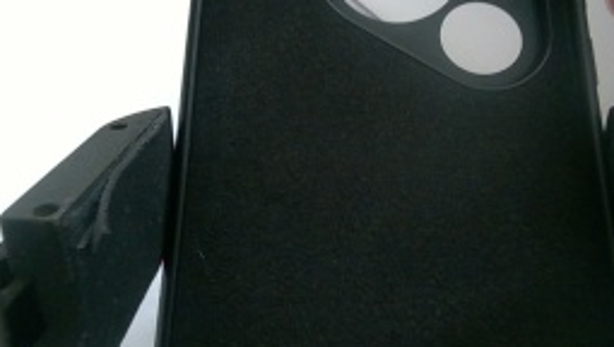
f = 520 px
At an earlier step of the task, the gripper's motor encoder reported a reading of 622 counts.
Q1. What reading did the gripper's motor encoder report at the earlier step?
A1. 622 counts

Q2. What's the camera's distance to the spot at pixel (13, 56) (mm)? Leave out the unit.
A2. 239

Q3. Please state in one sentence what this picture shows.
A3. The picture shows a close view of the dark interior of a phone case with camera cutouts at the top, beside a black gripper finger on the left.

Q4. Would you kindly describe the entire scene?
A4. A black phone case with a dark inner lining and rounded camera openings near its top fills most of the view. A worn black gripper finger with small holes is positioned along its left side, and a sliver of another dark object is visible at the right edge. The background is bright and nearly white.

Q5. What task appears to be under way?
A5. Gripping or handling a phone case

